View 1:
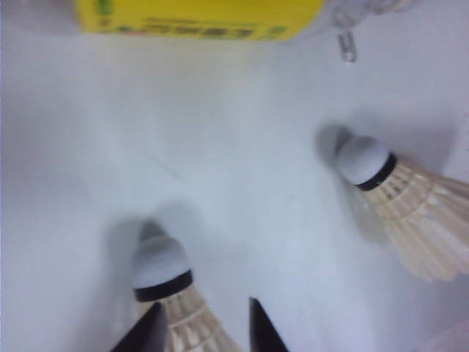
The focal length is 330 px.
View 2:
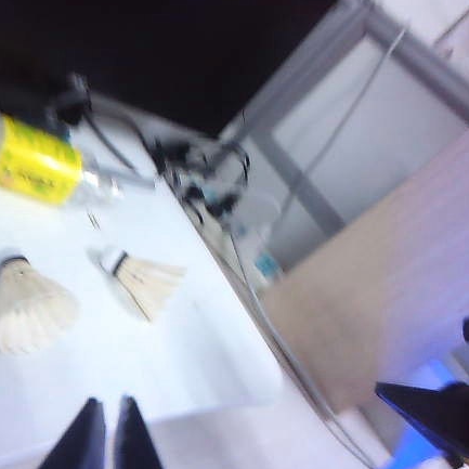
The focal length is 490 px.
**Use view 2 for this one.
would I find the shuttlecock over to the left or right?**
left

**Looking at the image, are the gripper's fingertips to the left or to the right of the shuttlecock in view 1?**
left

